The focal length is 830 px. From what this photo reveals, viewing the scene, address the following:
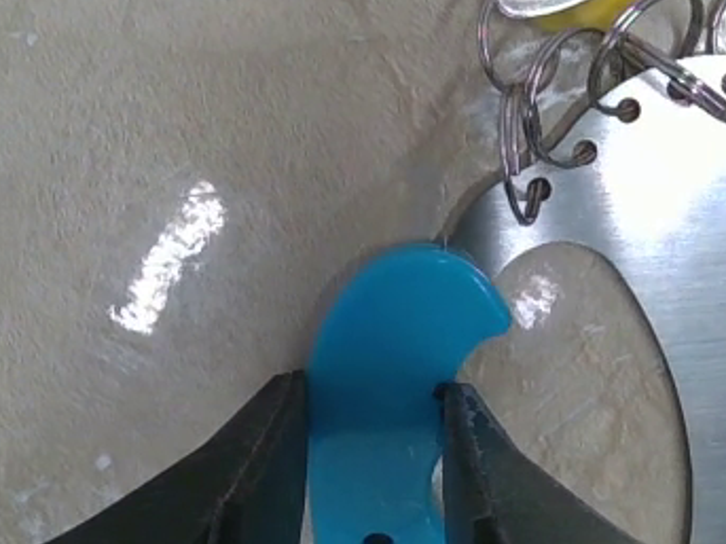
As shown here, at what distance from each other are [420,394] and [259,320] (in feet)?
0.10

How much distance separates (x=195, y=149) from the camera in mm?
141

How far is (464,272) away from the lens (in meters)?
0.14

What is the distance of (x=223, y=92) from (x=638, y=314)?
3.26 inches

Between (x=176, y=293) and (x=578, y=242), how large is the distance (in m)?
0.07

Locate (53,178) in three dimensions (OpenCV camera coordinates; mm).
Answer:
(-52, -16, 143)

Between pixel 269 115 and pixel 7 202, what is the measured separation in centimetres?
4.8

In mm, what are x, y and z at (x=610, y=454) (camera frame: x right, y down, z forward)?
(48, 35, 157)

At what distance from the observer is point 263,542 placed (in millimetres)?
95

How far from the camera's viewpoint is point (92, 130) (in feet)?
0.46

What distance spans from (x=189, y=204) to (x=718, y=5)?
0.309 ft

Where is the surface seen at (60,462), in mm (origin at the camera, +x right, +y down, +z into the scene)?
(-57, 36, 161)

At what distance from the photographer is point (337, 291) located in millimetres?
148

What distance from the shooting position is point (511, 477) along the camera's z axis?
9.6 centimetres

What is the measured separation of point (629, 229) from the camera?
142 mm

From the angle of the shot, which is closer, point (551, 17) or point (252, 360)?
point (551, 17)

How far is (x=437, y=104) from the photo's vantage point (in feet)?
0.45

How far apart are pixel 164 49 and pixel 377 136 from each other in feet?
0.12

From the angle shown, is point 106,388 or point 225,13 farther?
point 106,388

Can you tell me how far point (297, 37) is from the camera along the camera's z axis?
0.13m
